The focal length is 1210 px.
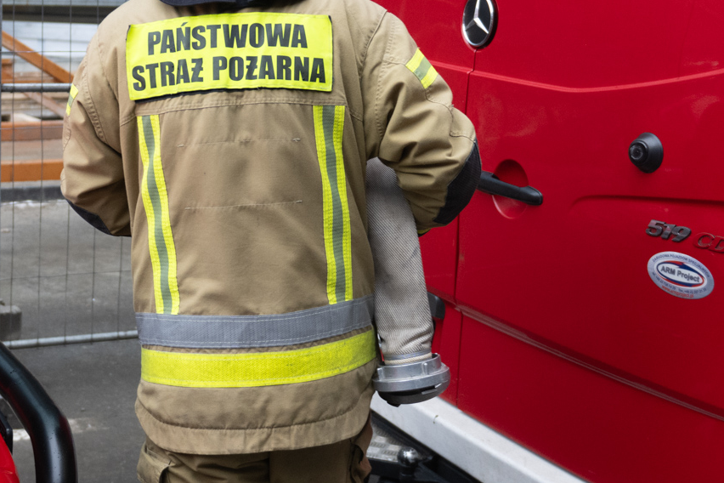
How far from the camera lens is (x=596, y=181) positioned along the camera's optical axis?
2498mm

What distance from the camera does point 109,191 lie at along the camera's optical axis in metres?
2.30

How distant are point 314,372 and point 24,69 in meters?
7.53

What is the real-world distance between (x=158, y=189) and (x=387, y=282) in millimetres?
464

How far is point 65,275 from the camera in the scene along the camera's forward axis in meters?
6.09

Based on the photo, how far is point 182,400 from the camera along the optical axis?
83.6 inches

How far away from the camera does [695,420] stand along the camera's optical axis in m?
2.37

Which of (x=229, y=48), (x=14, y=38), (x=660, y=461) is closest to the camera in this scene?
(x=229, y=48)

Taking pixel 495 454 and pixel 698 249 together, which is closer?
pixel 698 249

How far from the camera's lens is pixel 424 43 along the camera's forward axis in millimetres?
3031

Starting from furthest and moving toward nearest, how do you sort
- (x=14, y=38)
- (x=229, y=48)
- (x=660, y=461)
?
(x=14, y=38) > (x=660, y=461) > (x=229, y=48)

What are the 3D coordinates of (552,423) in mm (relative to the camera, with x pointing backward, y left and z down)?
(-2733, -430, 408)

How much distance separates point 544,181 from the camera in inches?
104

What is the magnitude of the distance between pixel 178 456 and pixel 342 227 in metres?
0.50

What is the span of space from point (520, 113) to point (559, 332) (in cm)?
49

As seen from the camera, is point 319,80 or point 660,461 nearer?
point 319,80

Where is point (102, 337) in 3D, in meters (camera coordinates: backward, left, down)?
(-5.36, 1.12, 0.41)

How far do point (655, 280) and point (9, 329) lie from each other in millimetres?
3453

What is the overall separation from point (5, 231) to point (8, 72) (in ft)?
5.85

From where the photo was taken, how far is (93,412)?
458 cm

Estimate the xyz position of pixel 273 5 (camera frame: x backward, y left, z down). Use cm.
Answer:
(-212, 16, -41)

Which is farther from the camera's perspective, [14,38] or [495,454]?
[14,38]

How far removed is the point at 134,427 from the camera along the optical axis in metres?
4.45
